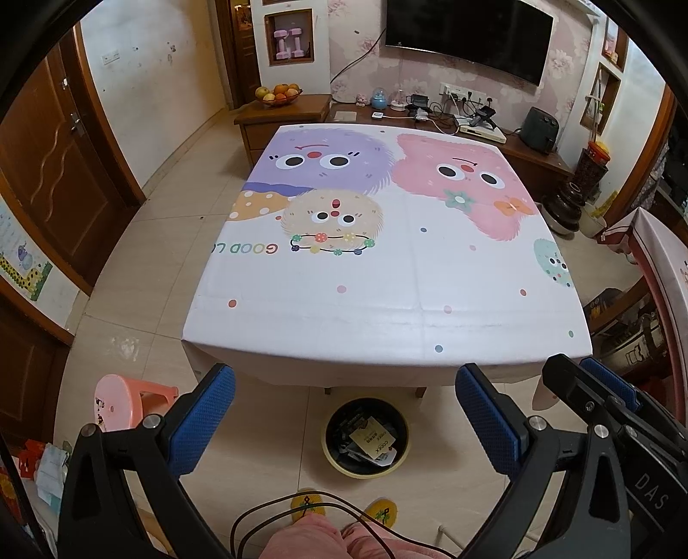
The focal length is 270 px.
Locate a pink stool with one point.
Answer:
(125, 400)

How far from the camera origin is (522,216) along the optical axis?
45.0cm

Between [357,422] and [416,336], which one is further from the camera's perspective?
[357,422]

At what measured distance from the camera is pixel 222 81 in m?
2.12

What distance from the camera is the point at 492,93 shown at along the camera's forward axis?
1.21 m

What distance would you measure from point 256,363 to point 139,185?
2.13 meters

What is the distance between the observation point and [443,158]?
548 mm

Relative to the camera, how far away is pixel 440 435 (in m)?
0.79

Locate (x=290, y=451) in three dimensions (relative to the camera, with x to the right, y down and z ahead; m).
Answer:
(-0.183, 0.551, 0.782)

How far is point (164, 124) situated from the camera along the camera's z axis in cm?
157.6

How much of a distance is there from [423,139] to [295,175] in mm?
369

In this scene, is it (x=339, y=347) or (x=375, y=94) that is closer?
(x=339, y=347)

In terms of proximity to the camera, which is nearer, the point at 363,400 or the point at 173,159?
the point at 363,400

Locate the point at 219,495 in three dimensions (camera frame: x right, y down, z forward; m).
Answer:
(-0.450, 0.741, 0.668)

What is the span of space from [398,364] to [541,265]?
0.33 meters

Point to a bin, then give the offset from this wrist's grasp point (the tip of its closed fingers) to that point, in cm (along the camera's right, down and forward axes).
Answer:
[366, 436], offset (6.5, 37.4, 53.6)

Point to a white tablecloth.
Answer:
(387,275)

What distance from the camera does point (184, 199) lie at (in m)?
1.51

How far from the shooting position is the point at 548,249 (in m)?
0.40

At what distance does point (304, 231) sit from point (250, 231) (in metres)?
0.09
